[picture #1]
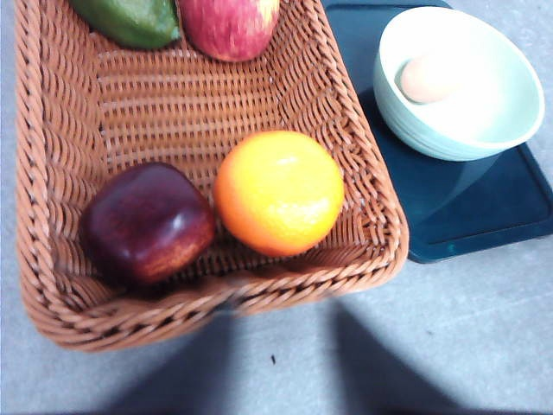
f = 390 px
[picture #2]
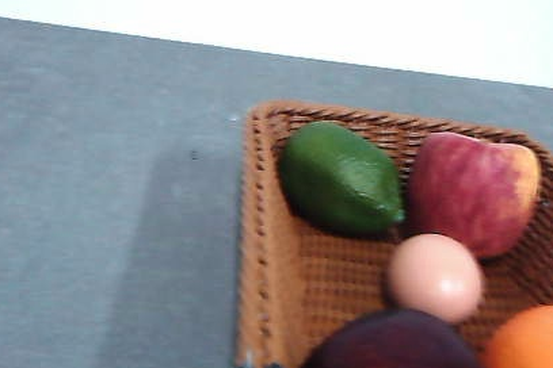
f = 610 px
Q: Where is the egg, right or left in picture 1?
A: Right
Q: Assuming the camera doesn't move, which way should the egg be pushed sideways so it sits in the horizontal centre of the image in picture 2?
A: Left
